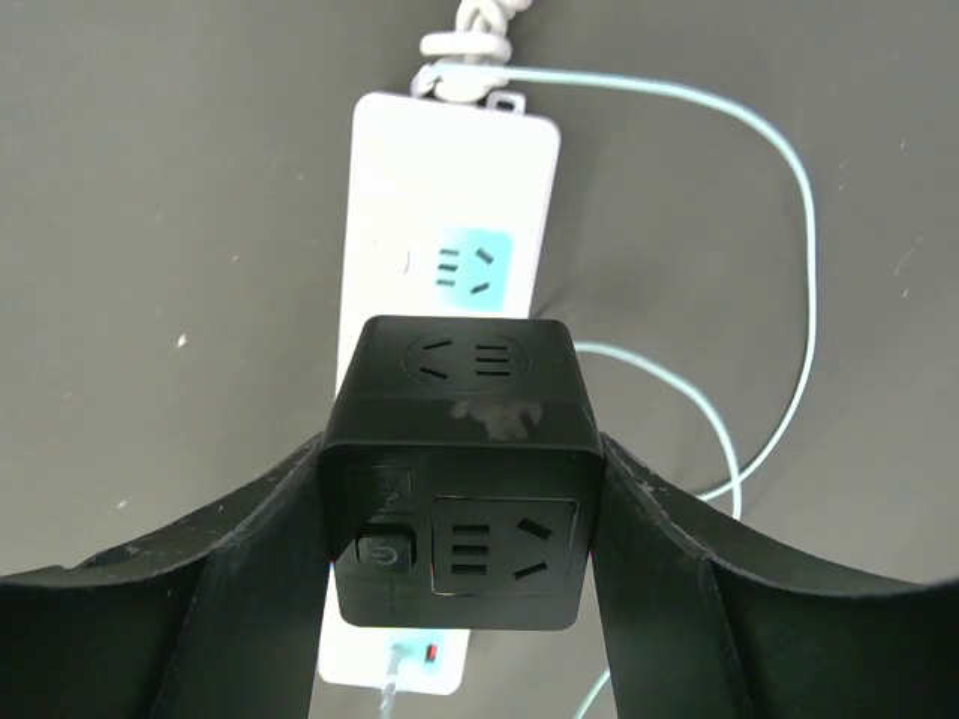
open gripper how much for the black cube adapter at (465, 465)? (Unit: m)
Answer: 0.057
Given the white power strip at (451, 180) and the black cube adapter at (465, 465), return the one closer to the camera.
Answer: black cube adapter
